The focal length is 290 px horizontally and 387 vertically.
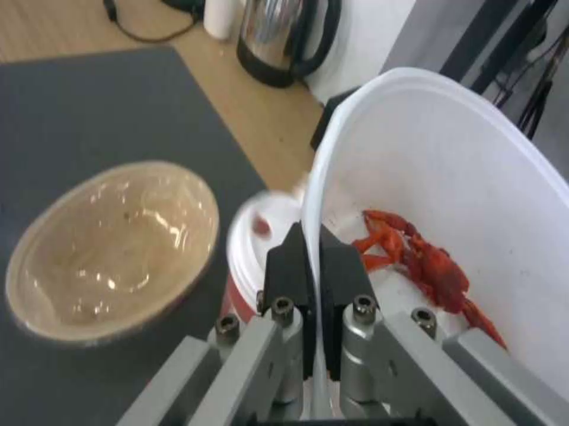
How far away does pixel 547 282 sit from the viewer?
18.7 centimetres

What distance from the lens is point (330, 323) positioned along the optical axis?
96 mm

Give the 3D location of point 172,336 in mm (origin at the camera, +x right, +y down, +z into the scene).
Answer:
(-140, 112, 354)

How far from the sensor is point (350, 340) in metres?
0.086

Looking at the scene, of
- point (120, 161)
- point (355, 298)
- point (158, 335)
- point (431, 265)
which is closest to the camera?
point (355, 298)

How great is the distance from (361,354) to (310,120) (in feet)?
2.062

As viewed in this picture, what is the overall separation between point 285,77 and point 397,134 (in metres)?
0.529

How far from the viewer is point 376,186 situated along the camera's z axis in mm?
216

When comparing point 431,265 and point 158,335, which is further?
point 158,335

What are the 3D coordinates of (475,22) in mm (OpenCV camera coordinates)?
(372, -285, 559)

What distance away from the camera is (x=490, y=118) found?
0.612ft

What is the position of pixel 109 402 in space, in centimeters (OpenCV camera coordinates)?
(-18.7, 14.9, 30.2)

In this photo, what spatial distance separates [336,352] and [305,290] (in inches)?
0.74

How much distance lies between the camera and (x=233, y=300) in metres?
0.256

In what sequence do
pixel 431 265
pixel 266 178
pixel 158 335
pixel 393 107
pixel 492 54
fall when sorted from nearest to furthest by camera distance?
1. pixel 393 107
2. pixel 431 265
3. pixel 158 335
4. pixel 266 178
5. pixel 492 54

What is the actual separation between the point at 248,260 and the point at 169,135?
1.154 feet

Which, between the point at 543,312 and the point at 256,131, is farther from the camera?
the point at 256,131

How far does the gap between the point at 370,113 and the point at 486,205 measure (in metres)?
0.104

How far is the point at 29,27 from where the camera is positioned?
0.496 meters

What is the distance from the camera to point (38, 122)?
0.418 metres

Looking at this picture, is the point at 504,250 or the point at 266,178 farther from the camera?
the point at 266,178

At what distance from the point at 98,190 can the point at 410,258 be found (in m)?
0.345

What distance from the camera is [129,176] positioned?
361 mm
